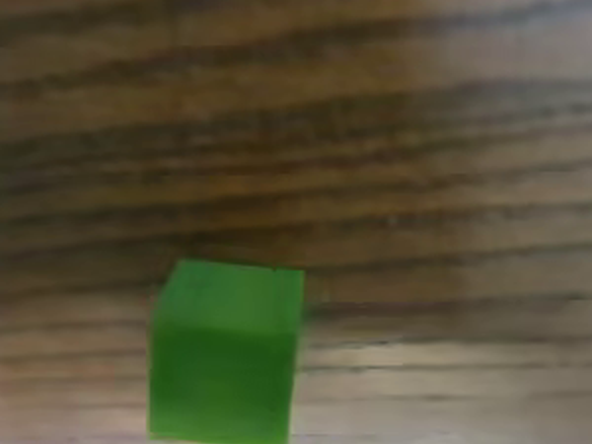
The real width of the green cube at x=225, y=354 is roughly 2.5 centimetres.
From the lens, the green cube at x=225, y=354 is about 11.0 centimetres away.
